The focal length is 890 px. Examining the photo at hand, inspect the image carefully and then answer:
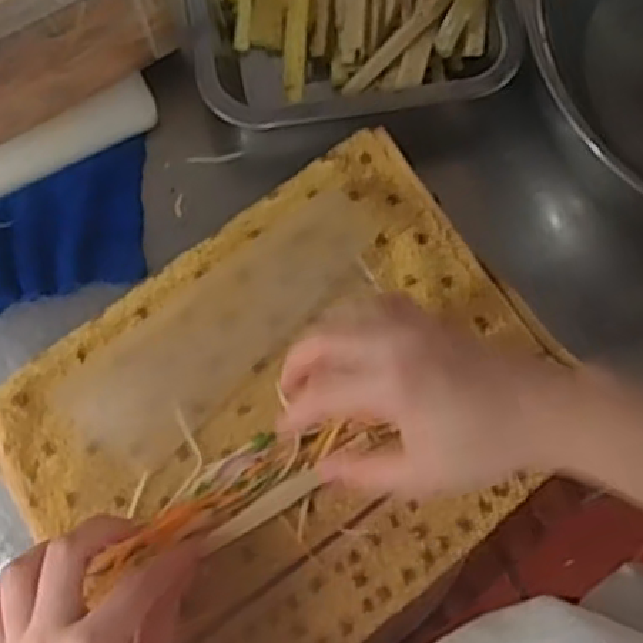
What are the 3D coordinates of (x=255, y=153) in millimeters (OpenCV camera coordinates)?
(-41, -106, 551)

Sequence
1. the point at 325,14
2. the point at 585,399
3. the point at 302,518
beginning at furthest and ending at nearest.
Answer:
1. the point at 325,14
2. the point at 302,518
3. the point at 585,399

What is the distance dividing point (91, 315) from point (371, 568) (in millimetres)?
208

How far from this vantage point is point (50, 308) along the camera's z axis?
0.506m

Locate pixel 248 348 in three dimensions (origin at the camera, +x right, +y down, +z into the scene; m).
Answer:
(-0.041, 0.015, 0.500)

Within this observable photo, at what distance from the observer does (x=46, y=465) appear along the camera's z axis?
47.9 cm

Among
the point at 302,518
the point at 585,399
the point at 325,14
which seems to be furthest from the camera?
the point at 325,14

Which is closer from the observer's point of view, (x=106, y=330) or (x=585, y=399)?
(x=585, y=399)

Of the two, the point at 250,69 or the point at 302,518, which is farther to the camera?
the point at 250,69

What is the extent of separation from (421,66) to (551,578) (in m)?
0.294

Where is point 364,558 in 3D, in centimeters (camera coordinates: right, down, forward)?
(2.2, 12.2, 47.1)

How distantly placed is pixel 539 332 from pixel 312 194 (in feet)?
0.499

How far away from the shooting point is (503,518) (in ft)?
1.554

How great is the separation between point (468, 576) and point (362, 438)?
8.7cm

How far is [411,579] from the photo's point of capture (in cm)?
46.7

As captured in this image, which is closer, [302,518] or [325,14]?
[302,518]

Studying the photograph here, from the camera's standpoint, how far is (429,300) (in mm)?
505

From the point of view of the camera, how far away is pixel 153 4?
476 millimetres

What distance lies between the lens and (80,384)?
0.488m

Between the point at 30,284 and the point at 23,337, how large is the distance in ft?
0.099

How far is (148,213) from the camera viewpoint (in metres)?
0.525

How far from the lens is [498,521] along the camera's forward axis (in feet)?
1.551

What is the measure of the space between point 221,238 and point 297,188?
0.177ft
